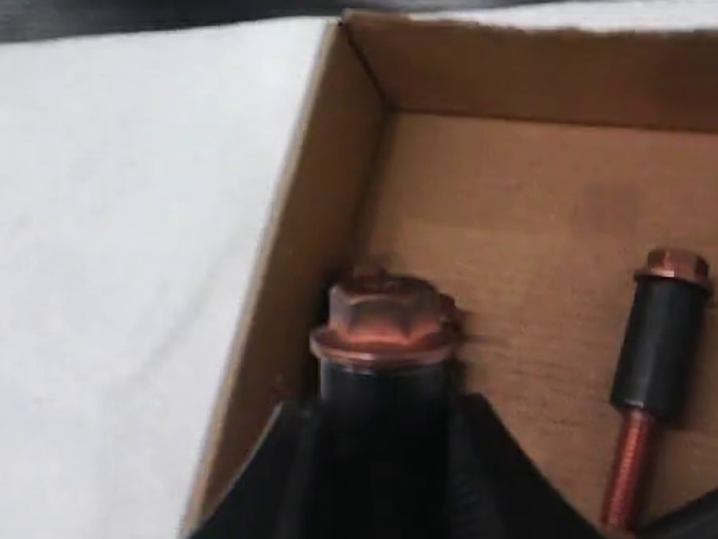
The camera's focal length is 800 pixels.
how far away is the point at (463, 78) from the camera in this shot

about 9.6 in

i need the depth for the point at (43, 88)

about 12.0 in

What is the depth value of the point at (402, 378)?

about 3.9 in

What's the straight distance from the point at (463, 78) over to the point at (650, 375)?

about 4.1 in

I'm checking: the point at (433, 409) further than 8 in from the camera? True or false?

false

